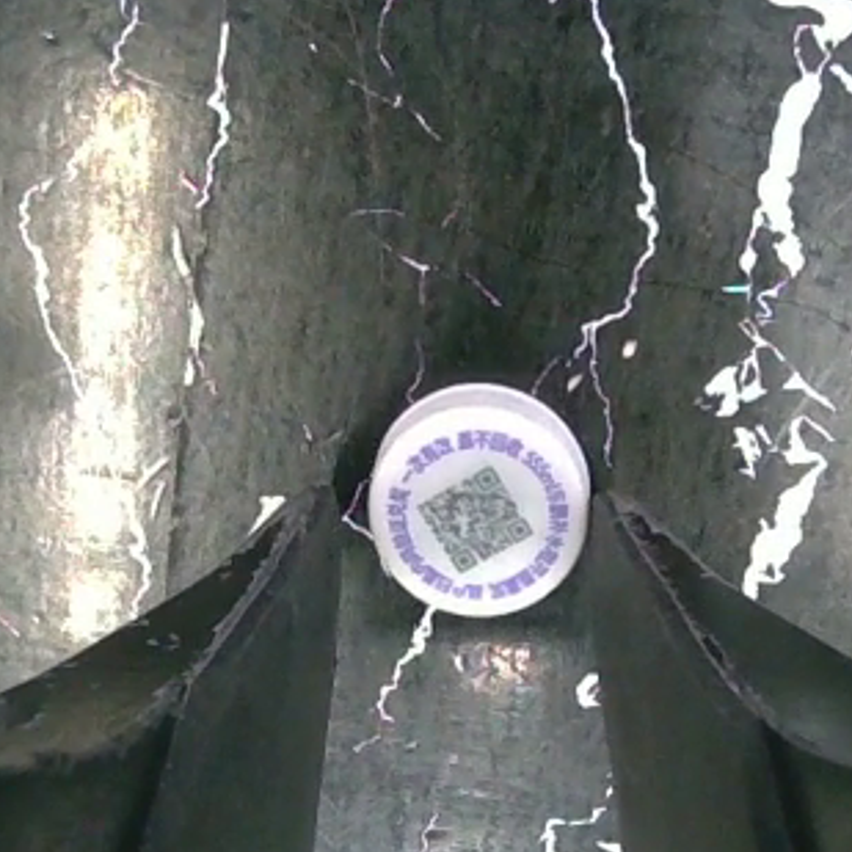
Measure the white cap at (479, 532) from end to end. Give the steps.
Physical size ≈ 3.1 cm
Edge pixels: (479, 384), (479, 616)
Apparent size = 616 − 384 = 232 px
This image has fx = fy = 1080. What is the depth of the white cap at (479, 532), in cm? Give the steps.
Depth = focal length × physical size / apparent size = 1080 × 3.1 / 232 = 14.4 cm
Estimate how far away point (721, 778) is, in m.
0.073
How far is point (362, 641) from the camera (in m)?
0.161
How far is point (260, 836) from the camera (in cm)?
9.8
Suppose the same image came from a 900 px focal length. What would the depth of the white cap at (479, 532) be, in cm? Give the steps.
Depth = focal length × physical size / apparent size = 900 × 3.1 / 232 = 12.0 cm
